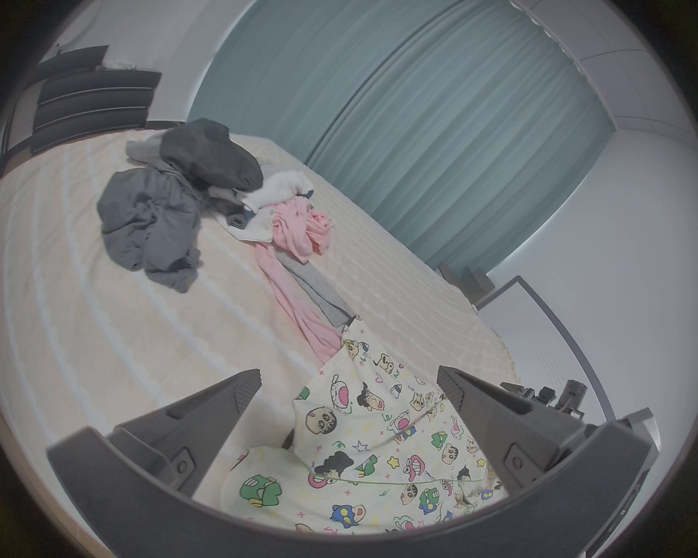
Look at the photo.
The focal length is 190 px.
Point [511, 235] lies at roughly 124 cm from the camera.
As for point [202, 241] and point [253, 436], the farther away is point [202, 241].
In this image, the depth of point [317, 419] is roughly 20 cm.
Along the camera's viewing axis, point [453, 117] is 93 cm out.
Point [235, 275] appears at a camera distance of 29 cm.
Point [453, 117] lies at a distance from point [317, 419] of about 165 cm.
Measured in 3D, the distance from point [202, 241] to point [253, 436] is 32 cm.
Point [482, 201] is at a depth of 117 cm.
